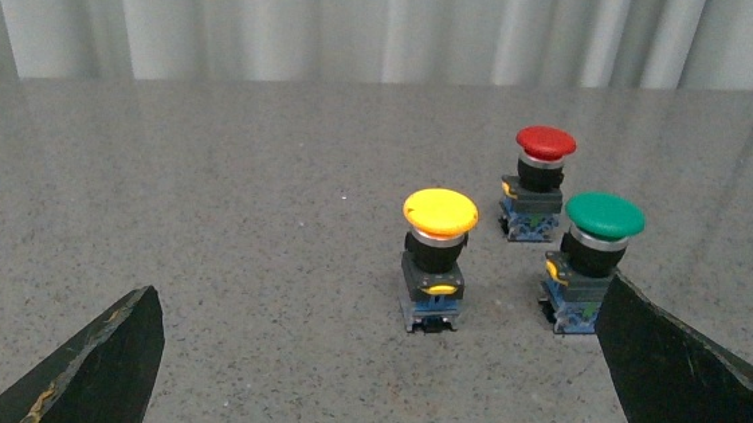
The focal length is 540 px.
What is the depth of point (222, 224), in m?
0.400
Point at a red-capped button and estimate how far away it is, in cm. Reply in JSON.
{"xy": [545, 144], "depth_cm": 35.1}
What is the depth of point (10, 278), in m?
0.343
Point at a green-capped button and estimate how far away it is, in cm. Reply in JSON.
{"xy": [601, 215], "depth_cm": 27.7}
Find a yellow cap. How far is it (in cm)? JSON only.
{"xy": [438, 211], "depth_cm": 27.8}
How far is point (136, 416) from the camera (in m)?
0.089
